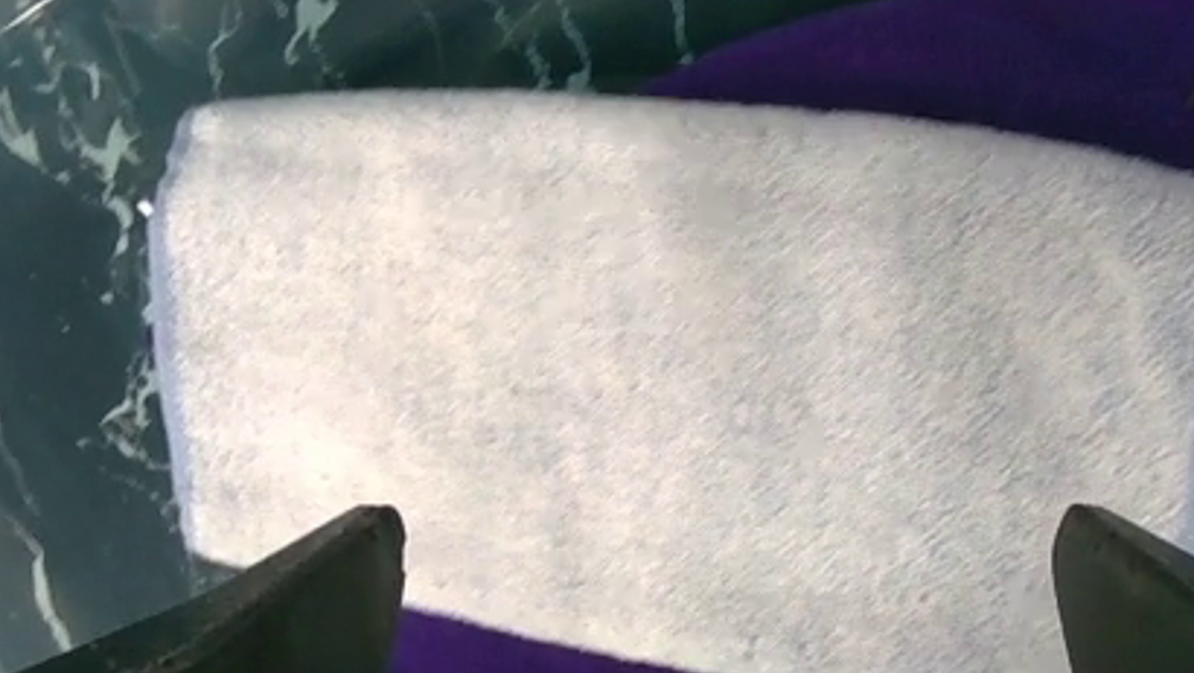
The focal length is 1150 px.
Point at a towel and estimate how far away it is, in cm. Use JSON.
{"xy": [726, 391], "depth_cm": 23.9}
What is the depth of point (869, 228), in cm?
21.8
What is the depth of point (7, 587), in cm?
39.5
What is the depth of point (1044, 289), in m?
0.208
